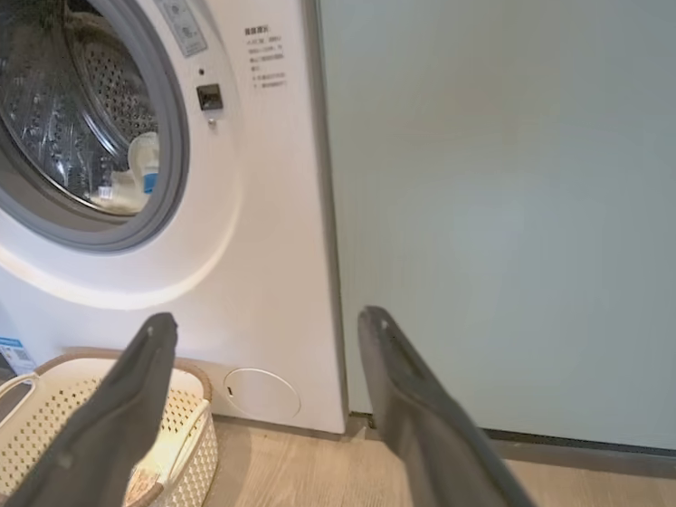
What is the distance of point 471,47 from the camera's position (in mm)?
325

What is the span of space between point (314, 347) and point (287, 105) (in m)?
0.27

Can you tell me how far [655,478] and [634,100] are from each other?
0.48 m

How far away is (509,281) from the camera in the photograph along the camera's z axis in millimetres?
425

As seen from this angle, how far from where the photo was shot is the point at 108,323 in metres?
0.56

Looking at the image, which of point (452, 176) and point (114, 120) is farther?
point (114, 120)

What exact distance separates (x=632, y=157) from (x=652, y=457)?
0.37 meters

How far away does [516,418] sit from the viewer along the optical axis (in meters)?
0.52

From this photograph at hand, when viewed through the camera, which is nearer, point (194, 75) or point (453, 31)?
point (453, 31)

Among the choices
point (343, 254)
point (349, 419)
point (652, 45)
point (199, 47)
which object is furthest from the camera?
point (349, 419)

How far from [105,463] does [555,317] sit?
44.6cm

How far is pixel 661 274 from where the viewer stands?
0.40 metres

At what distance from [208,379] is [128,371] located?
489 mm

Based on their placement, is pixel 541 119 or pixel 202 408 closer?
pixel 541 119

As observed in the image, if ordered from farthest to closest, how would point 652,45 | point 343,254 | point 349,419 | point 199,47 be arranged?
point 349,419 > point 343,254 > point 199,47 > point 652,45

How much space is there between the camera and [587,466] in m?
0.58

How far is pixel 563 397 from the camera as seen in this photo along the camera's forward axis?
49.2 cm

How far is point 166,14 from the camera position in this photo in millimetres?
350

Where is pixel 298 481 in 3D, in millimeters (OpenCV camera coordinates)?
(-52, 300, 566)

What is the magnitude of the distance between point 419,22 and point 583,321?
30.4 centimetres

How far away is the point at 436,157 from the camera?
37.2cm

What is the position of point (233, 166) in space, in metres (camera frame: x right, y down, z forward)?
(-0.101, -0.084, 0.417)

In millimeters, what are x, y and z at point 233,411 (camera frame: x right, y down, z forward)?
(-149, 228, 611)
